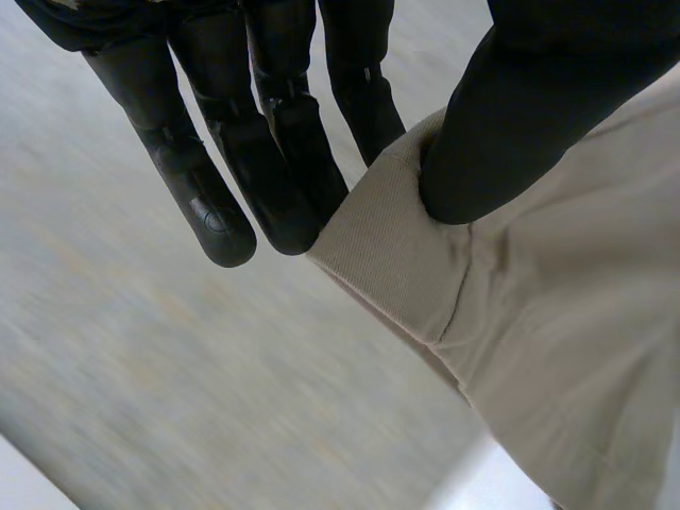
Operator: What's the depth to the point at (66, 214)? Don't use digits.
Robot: Fifty-eight centimetres.
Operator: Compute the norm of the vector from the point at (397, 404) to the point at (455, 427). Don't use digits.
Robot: Eight centimetres.
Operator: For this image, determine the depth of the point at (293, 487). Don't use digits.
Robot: Fifty-five centimetres.
